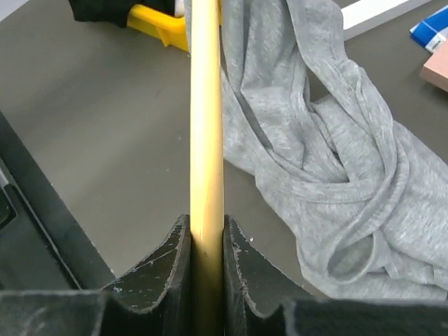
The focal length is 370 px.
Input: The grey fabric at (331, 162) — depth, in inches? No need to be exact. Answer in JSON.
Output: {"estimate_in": 11}
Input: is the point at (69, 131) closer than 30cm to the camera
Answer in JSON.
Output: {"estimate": false}
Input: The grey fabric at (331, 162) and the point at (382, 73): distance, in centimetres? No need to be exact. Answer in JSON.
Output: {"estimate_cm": 18}
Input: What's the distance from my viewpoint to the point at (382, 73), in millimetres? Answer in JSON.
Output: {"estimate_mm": 394}
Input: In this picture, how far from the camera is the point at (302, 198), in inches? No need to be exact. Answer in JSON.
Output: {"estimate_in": 11}
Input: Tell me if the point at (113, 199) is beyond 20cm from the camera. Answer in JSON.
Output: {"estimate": true}
